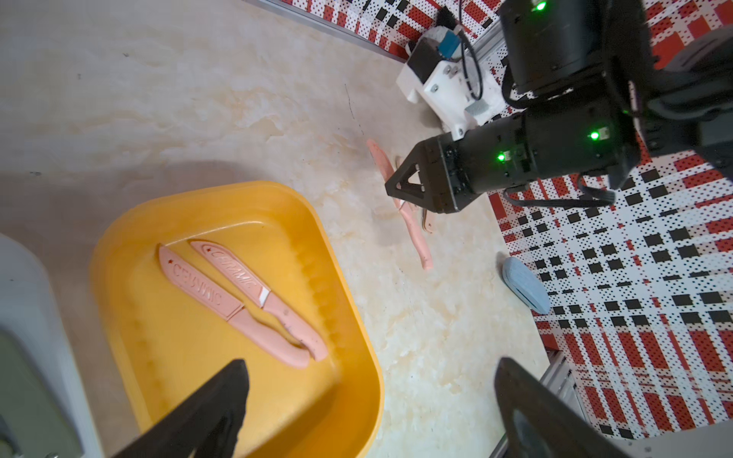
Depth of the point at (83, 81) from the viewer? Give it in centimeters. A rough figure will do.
23
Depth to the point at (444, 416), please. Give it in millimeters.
358
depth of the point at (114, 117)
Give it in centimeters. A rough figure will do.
24
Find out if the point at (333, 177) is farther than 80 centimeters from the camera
No.
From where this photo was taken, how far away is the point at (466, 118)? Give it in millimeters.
246
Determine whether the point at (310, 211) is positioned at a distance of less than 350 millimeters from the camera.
Yes.
